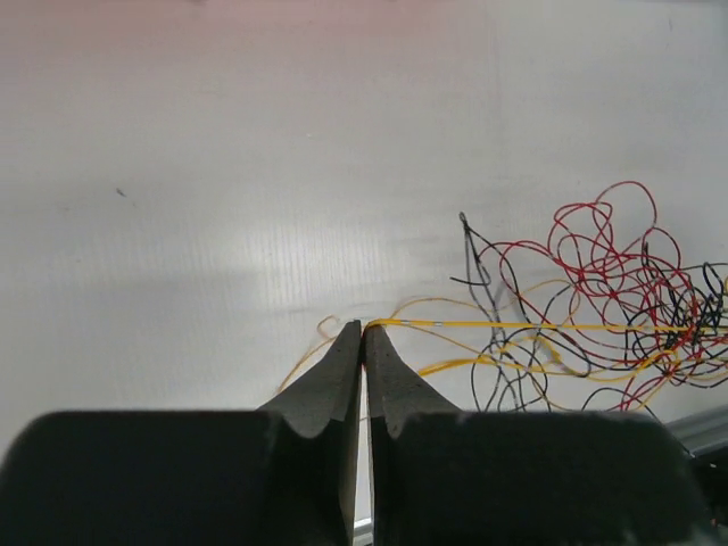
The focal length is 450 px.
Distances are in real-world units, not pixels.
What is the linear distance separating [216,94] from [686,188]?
462 mm

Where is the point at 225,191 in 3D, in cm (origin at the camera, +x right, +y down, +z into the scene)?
(-8.8, -6.5, 31.2)

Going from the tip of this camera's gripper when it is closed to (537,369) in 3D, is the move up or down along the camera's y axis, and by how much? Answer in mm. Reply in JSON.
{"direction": "down", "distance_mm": 61}

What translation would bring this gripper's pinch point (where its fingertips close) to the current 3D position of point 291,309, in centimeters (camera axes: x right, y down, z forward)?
(-4.3, 0.2, 18.2)

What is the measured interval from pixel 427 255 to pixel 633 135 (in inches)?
9.92

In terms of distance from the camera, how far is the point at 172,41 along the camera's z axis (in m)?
0.30

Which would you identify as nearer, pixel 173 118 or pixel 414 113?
pixel 173 118

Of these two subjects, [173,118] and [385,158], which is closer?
[173,118]

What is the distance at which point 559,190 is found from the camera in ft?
1.30

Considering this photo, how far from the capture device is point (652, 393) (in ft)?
1.46

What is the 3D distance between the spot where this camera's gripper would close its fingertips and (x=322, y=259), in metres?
0.19

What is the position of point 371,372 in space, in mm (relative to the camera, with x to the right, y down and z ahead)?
(4, 19, 97)

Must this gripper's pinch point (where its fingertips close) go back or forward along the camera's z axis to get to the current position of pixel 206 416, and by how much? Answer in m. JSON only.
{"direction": "back", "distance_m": 0.116}

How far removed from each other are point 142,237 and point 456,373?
0.27 meters

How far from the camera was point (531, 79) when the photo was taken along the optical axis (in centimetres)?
38.0

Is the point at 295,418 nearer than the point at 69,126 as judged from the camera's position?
Yes

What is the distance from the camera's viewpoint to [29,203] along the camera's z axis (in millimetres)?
278

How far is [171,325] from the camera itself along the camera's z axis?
30.8 centimetres

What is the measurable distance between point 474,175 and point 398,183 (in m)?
0.07

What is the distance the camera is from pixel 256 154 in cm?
31.6

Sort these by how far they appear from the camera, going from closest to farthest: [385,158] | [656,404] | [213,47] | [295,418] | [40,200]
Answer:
1. [295,418]
2. [40,200]
3. [213,47]
4. [385,158]
5. [656,404]

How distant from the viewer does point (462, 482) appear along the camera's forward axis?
29 mm

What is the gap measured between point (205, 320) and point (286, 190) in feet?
0.36

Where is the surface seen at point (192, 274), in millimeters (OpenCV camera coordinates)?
(-110, -6, 309)

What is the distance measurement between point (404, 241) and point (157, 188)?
0.18 meters

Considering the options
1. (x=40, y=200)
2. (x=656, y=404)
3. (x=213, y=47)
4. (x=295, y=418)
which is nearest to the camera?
(x=295, y=418)

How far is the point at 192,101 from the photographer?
30.2cm
